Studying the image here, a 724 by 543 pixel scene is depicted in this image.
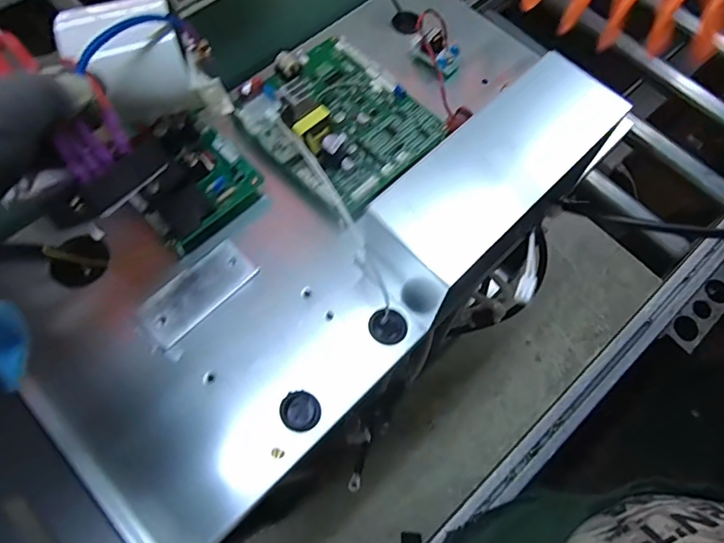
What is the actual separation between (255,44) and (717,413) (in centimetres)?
152.7

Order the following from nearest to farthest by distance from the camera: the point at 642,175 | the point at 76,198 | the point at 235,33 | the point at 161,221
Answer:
the point at 76,198, the point at 161,221, the point at 235,33, the point at 642,175

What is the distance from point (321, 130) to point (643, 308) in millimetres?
586

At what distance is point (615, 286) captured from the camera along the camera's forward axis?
72.3 centimetres

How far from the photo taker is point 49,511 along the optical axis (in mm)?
284

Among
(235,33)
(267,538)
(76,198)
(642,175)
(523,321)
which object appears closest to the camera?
(76,198)

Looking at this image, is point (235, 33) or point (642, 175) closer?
point (235, 33)

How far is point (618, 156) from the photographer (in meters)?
1.07

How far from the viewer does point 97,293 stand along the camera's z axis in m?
0.54

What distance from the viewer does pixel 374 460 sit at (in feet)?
2.04

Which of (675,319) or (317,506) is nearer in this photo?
(317,506)

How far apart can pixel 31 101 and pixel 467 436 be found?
1.937 feet

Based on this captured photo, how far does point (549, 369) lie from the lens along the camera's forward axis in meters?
0.69

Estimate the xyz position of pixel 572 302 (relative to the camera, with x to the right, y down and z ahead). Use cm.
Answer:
(31.6, 4.7, 71.3)

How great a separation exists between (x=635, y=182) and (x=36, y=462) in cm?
117.3

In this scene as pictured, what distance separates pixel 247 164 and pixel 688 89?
34.31 inches

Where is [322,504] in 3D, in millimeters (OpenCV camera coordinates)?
(-49, 295, 623)

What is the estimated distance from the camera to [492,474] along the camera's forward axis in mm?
640

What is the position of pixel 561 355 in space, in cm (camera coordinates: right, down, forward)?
(29.1, 12.1, 69.1)

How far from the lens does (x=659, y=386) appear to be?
1.42 m

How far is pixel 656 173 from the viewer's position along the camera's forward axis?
41.31 inches

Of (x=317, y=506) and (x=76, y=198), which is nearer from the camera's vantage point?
(x=76, y=198)

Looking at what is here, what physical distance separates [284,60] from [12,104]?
24.3 centimetres
